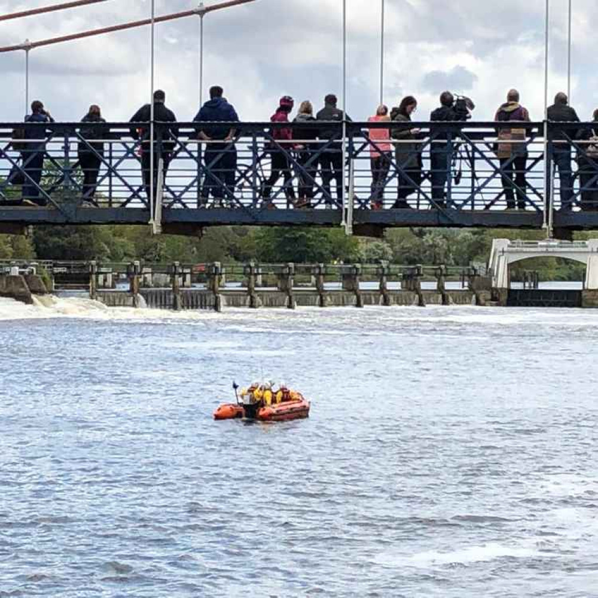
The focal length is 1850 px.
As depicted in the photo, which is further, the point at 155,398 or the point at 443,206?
the point at 155,398

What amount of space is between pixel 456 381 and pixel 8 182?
1526 cm

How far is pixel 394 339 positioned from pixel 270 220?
36474mm

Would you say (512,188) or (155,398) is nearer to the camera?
(512,188)

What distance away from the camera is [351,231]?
3256 centimetres

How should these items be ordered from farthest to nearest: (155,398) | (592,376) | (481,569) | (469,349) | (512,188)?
1. (469,349)
2. (592,376)
3. (155,398)
4. (512,188)
5. (481,569)

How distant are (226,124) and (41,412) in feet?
24.6

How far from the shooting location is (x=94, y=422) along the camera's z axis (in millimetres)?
34688

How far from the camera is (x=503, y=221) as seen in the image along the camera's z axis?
32.1 m

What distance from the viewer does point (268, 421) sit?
34.6 metres

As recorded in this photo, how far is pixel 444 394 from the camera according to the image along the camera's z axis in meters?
42.7

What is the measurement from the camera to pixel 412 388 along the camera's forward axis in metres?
44.7

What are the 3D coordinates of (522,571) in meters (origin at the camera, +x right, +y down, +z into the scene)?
(2.50, 3.05, 20.61)

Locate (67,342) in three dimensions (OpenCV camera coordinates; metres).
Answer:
(-7.74, 1.47, 61.84)

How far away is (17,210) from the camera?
3500cm

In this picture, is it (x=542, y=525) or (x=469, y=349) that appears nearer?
(x=542, y=525)

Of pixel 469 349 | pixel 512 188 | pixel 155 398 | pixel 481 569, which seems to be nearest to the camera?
pixel 481 569

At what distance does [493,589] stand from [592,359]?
3893 centimetres

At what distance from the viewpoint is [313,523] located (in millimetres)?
23344

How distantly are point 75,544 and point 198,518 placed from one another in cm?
228

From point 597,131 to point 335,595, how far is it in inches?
616

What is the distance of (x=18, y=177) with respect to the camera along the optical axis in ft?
129

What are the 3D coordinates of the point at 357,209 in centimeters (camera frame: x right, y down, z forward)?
(104, -160, 3278)
